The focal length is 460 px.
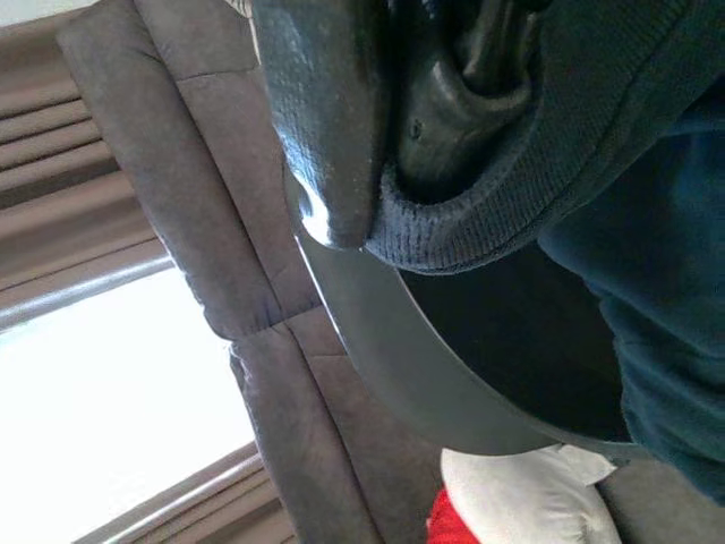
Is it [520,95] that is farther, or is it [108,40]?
[108,40]

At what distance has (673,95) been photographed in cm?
6.1

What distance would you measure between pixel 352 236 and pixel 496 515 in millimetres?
705

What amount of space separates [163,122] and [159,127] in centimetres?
1.4

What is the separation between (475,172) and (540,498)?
0.693 meters

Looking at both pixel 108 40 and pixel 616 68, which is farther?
pixel 108 40

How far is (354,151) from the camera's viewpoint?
6.1 cm

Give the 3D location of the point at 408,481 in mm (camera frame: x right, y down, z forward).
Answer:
(108, 492, 1061)

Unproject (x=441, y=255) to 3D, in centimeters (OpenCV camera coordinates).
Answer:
(1.2, -0.2, 7.1)

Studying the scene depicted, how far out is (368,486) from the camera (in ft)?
3.387

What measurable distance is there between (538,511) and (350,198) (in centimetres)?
69.5

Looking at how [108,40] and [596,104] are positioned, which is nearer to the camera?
[596,104]

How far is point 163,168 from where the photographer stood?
1.008m

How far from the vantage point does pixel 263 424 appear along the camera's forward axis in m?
0.970

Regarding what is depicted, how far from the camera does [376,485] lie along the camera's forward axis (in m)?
1.041

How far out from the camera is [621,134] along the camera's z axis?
0.060 meters

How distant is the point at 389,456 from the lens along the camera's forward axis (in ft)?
3.513

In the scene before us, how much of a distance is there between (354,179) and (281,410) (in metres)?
1.000

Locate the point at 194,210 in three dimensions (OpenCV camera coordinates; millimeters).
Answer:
(-371, -127, 1021)

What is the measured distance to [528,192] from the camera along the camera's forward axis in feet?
0.203
